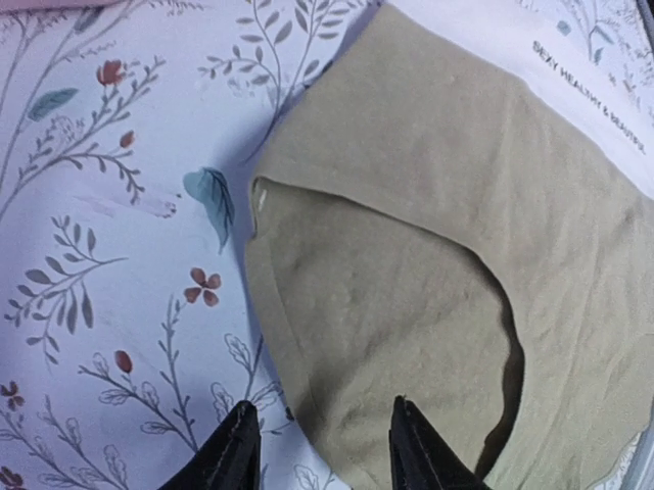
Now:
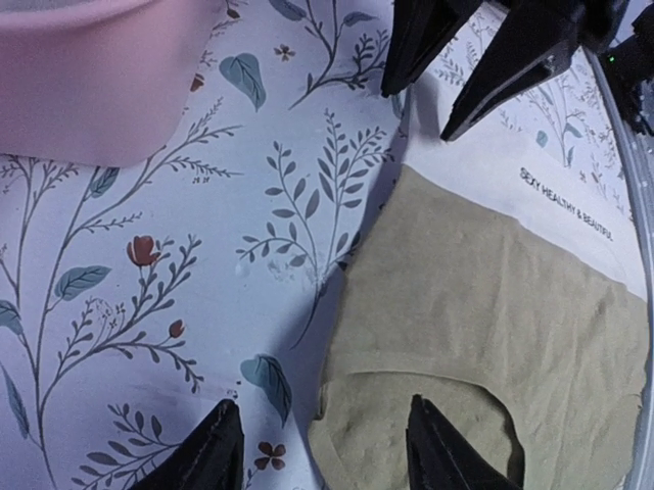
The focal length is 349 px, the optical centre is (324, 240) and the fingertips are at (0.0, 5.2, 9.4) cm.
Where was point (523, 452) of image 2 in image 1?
[524, 357]
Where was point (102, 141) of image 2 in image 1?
out of view
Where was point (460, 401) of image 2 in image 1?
[444, 267]
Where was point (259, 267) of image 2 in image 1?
[219, 83]
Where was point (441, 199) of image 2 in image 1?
[430, 39]
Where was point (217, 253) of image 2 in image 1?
[178, 71]
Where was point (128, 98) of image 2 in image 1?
out of view
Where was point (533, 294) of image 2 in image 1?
[545, 169]
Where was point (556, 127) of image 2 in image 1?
[582, 24]
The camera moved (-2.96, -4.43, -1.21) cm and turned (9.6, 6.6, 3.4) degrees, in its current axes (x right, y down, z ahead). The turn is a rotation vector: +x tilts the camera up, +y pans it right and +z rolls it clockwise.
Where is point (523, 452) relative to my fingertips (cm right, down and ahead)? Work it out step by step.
In image 1: (524, 357)
Lens distortion: too large to triangulate
Depth ≈ 14.2 cm
Right of the camera ≈ 10.7 cm
Down from the camera ≈ 11.4 cm
From the fingertips = (right, down, depth) - fingertips = (10.7, 11.4, 14.2) - (0.0, 5.2, 9.4) = (10.7, 6.2, 4.8) cm
Would closing now pinch that exact spot? no
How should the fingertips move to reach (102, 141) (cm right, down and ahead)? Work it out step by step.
In image 1: out of view, so can't triangulate
Depth ≈ 9.3 cm
Right of the camera ≈ -7.1 cm
Down from the camera ≈ -3.2 cm
From the fingertips = (right, down, depth) - fingertips = (-7.1, -3.2, 9.3) - (0.0, 5.2, 9.4) = (-7.1, -8.4, -0.1) cm
Would closing now pinch that exact spot? no
